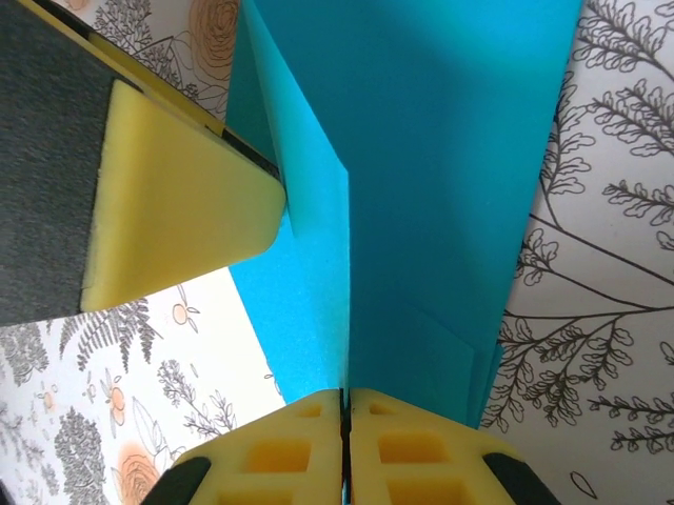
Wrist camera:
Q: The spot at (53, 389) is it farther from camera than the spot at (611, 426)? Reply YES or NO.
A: YES.
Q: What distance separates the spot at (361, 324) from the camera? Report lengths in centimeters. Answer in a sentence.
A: The spot at (361, 324) is at a depth of 10.1 centimeters.
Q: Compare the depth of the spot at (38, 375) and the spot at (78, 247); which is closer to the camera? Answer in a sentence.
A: When the spot at (38, 375) and the spot at (78, 247) are compared by distance to the camera, the closer is the spot at (78, 247).
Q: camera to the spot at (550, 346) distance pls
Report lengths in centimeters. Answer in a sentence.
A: Relative to the camera, the spot at (550, 346) sits at a depth of 8.3 centimeters.
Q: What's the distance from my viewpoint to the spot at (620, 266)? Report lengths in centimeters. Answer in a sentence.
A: The distance between the camera and the spot at (620, 266) comes out to 7.6 centimeters.
